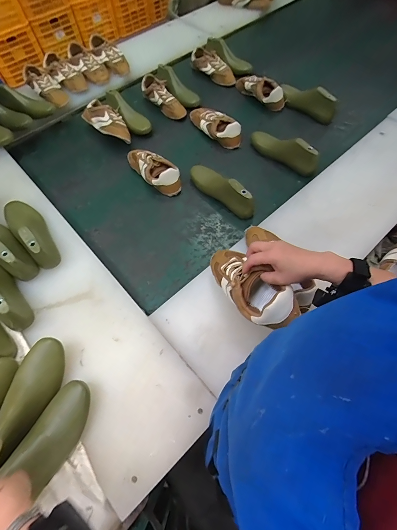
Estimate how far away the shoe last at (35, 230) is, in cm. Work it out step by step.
Opposite edges: (9, 202), (59, 264)
Physical size across the view: about 20.1 cm
Apparent size = sqrt((59 - 9)^2 + (264 - 202)^2) = 80 px
Focal length: about 270 px
Distance = focal length * physical size / apparent size = 270 * 20.1 / 80 = 67.8 cm
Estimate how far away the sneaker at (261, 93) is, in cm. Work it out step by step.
Opposite edges: (238, 79), (284, 106)
Physical size across the view: about 21.0 cm
Apparent size = sqrt((284 - 238)^2 + (106 - 79)^2) = 53 px
Distance = focal length * physical size / apparent size = 270 * 21.0 / 53 = 107.0 cm
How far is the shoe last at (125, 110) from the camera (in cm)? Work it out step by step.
Opposite edges: (105, 93), (149, 134)
Physical size across the view: about 21.6 cm
Apparent size = sqrt((149 - 105)^2 + (134 - 93)^2) = 60 px
Distance = focal length * physical size / apparent size = 270 * 21.6 / 60 = 97.2 cm
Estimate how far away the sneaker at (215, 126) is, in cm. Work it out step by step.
Opposite edges: (190, 111), (239, 146)
Physical size across the view: about 21.3 cm
Apparent size = sqrt((239 - 190)^2 + (146 - 111)^2) = 60 px
Distance = focal length * physical size / apparent size = 270 * 21.3 / 60 = 95.8 cm
